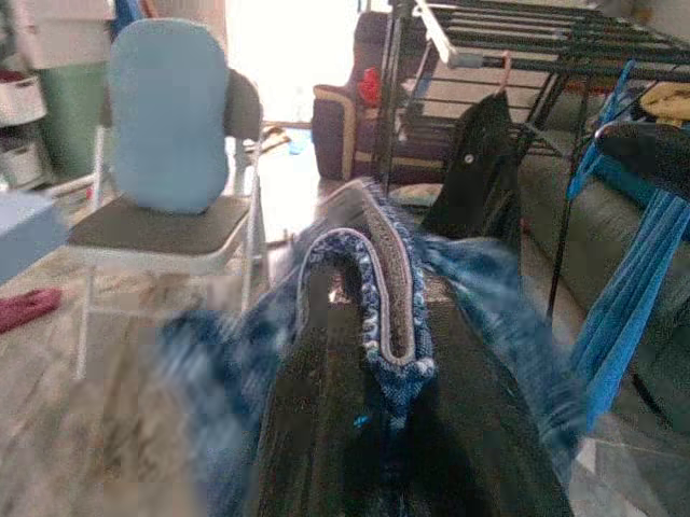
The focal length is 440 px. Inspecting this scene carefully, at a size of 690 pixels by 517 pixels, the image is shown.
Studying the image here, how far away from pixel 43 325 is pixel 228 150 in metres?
0.73

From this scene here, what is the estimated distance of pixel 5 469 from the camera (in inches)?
34.84

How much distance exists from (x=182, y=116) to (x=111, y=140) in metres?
0.20

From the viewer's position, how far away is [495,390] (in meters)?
0.06

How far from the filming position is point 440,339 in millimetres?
65

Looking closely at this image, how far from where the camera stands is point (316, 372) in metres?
0.06

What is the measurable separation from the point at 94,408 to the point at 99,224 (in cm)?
42.5

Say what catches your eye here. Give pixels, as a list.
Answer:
- black garment (473, 171)
- dark metal drying rack (518, 38)

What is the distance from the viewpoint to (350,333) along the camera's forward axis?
0.218ft

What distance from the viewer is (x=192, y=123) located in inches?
39.95

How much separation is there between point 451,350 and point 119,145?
3.780ft

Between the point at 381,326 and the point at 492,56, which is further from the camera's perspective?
the point at 492,56

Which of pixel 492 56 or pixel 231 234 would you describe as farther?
pixel 231 234

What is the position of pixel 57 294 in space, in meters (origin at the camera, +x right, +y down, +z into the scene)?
(-0.903, 0.114, 1.346)

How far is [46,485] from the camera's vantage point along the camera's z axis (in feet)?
2.83

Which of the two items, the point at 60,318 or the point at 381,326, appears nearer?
the point at 381,326

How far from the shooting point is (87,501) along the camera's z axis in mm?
844

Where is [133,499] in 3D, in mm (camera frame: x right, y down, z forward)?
(-423, 472, 850)
